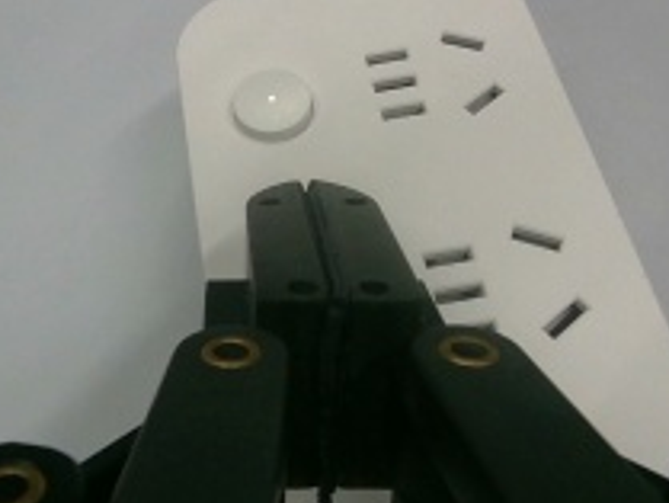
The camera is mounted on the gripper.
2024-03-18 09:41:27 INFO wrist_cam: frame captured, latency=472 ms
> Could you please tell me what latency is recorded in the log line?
It is 472 ms.
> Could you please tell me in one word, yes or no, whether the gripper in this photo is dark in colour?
Yes
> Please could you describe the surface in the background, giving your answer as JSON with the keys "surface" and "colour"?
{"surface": "plain, smooth surface", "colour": "pale grey"}
> What is the Euclidean distance between the surface at [36, 113] and the round button seen at [270, 104] in cm? Answer in JSON.
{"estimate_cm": 7.4}
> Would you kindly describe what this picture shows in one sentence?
A black robotic gripper with its jaws closed is positioned over a white power strip that has a round button and several socket slots.
